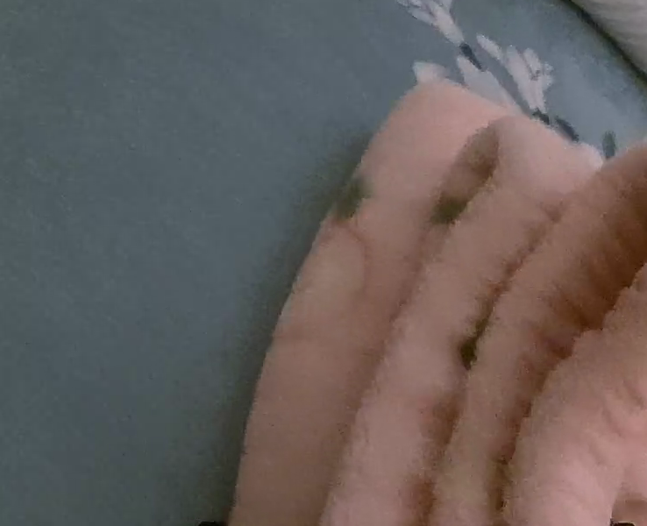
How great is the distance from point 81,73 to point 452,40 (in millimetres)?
141

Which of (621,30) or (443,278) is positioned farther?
(621,30)

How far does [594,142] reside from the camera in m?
0.236

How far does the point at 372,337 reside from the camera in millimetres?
118

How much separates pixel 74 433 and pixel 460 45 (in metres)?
0.192

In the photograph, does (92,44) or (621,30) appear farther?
(621,30)

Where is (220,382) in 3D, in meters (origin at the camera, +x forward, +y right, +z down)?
(0.123, -0.025, 0.027)

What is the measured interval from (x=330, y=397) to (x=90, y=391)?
5.4 cm

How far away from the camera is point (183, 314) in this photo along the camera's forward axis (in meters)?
0.124

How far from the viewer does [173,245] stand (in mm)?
127

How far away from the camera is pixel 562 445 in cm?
7.3

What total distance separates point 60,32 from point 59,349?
0.276ft

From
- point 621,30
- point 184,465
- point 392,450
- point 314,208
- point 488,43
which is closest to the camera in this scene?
point 392,450

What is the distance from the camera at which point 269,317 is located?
0.133 m

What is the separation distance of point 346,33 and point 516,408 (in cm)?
13.9

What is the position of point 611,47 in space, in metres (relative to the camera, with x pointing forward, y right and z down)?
(0.275, 0.165, -0.140)

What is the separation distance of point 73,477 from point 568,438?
0.098m

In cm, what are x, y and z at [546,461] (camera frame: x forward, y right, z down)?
(7.2, 3.4, 3.0)

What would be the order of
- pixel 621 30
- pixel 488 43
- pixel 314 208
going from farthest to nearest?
pixel 621 30 → pixel 488 43 → pixel 314 208

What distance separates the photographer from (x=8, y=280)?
0.346 ft

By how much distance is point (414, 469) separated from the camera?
3.41 inches

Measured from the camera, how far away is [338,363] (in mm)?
118

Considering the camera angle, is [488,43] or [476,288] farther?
[488,43]
